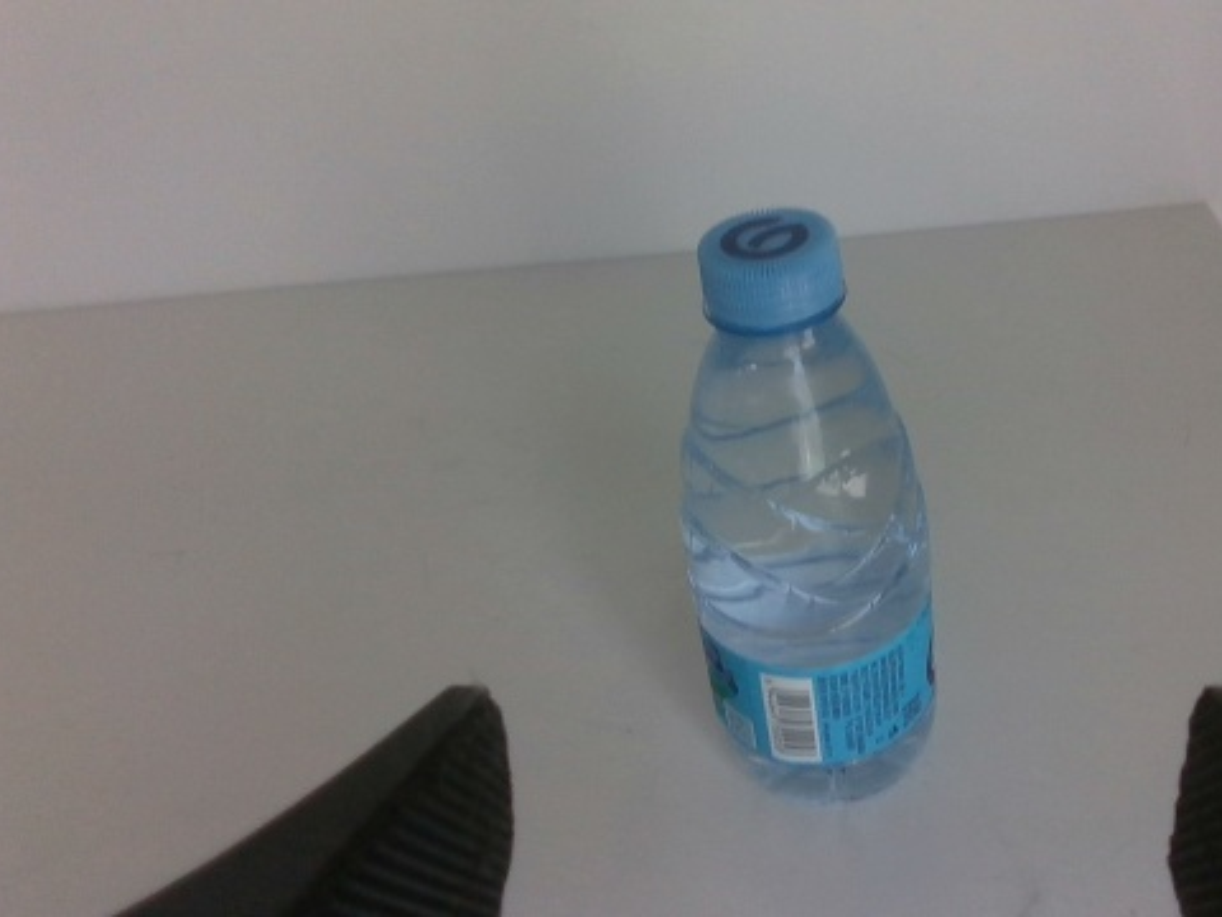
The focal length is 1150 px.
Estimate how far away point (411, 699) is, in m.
0.374
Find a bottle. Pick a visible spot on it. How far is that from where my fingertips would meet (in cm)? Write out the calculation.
Where the fingertips would meet: pixel (837, 774), depth ≈ 11.9 cm
Bottle: pixel (805, 510), depth ≈ 26.4 cm
Ahead = object depth − fingertip depth = 26.4 − 11.9 = 14.5 cm
Right of the fingertips ≈ 0.2 cm
Down from the fingertips ≈ -2.1 cm
Distance = √(ahead² + right² + down²) = √(14.5² + 0.2² + (-2.1)²) = 14.7 cm
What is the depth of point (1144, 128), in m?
0.582
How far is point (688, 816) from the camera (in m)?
0.329
